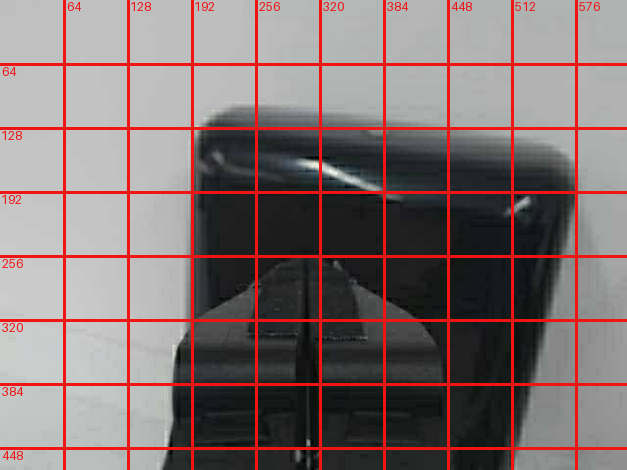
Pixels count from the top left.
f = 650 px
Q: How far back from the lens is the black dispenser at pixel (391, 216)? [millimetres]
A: 486
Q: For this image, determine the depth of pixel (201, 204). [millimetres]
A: 543
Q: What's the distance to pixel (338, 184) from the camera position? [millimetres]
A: 497
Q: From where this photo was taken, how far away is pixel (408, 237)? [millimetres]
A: 486
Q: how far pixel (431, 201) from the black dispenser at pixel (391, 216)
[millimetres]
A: 31
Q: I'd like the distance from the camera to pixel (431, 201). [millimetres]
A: 479
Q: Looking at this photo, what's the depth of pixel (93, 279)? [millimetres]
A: 801
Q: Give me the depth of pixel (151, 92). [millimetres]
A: 696
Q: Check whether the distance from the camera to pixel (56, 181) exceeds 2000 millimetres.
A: no
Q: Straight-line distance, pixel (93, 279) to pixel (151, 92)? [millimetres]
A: 249
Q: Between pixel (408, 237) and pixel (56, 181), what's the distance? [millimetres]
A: 477
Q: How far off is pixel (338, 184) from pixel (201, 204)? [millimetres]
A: 121
